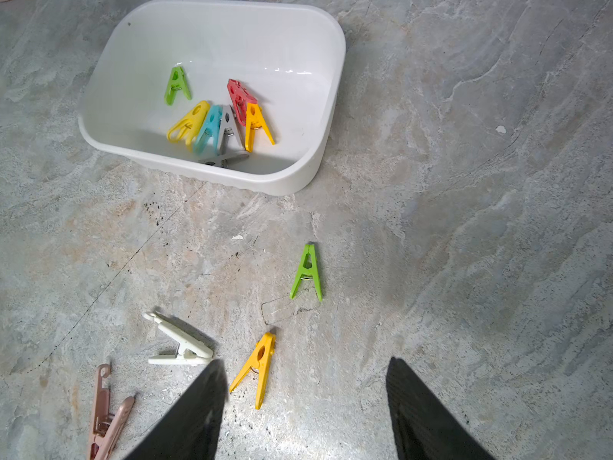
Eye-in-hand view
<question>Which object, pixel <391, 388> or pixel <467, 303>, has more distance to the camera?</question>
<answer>pixel <467, 303></answer>
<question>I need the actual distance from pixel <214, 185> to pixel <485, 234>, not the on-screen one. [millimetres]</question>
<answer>267</answer>
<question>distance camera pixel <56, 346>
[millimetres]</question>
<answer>259</answer>
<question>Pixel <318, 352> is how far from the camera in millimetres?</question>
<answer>229</answer>
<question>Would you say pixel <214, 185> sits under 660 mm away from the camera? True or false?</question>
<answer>True.</answer>
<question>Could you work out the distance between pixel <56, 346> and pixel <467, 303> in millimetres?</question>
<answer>396</answer>
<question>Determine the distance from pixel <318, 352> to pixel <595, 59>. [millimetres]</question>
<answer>377</answer>
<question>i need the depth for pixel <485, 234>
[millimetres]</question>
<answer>234</answer>
